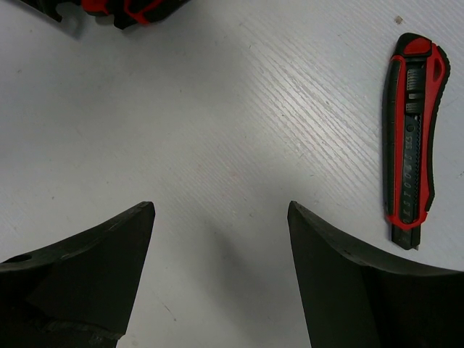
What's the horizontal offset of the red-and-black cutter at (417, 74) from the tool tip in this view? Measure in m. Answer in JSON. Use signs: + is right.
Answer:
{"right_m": 0.139}
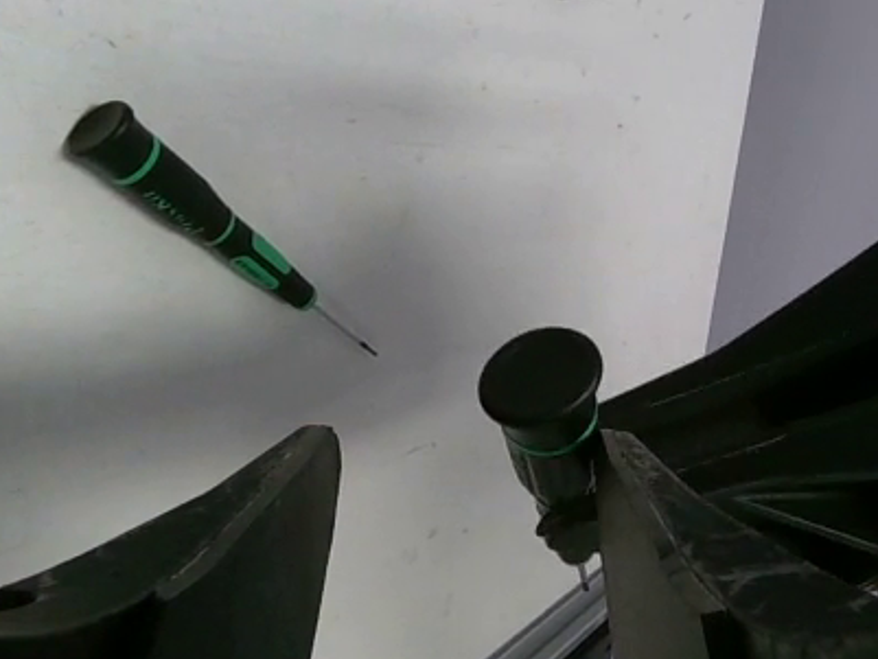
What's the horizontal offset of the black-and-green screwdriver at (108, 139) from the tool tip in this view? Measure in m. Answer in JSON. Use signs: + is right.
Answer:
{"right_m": -0.093}
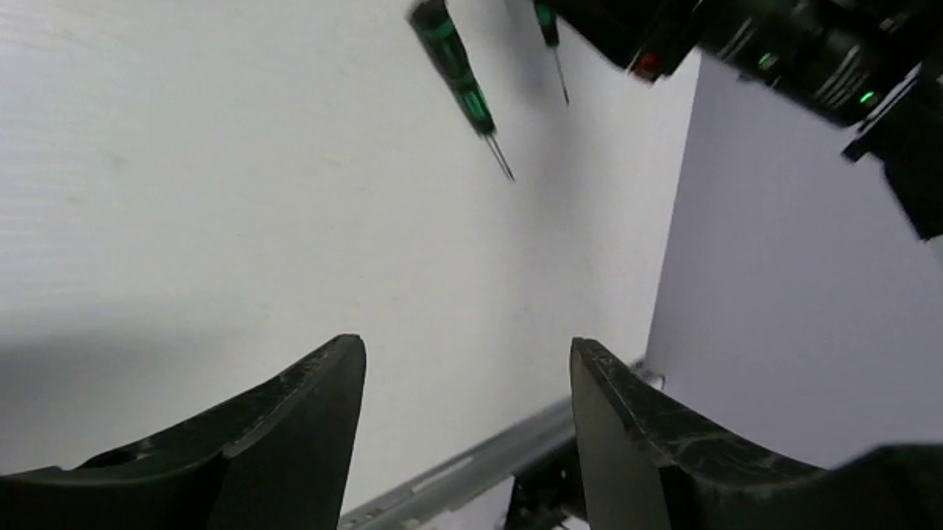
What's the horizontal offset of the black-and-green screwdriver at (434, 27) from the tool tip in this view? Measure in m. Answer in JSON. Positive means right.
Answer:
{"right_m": -0.025}
